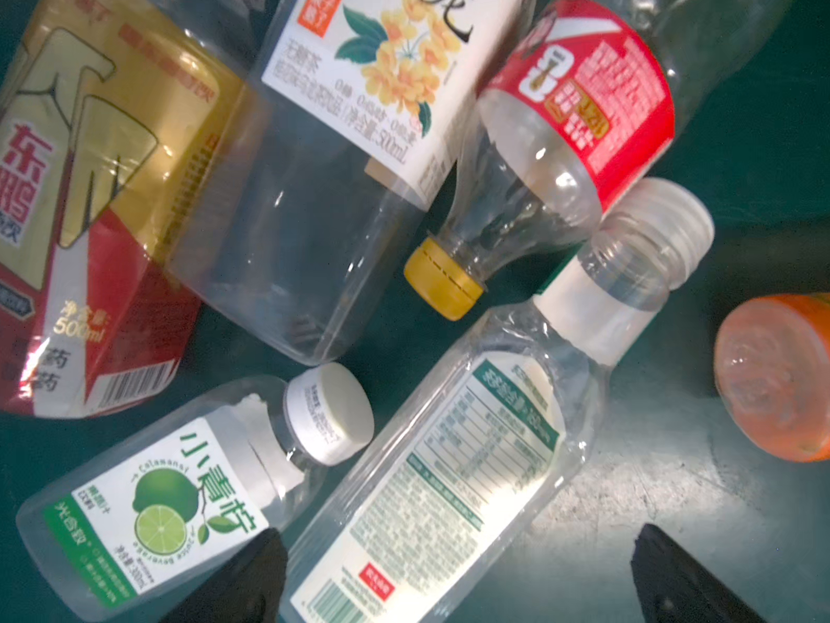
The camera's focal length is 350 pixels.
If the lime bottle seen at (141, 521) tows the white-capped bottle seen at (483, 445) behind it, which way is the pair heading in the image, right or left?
Left
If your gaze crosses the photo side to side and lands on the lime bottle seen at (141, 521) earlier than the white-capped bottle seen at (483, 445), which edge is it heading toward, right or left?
Right
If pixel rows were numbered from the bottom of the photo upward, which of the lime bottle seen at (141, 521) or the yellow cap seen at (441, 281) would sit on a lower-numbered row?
The lime bottle
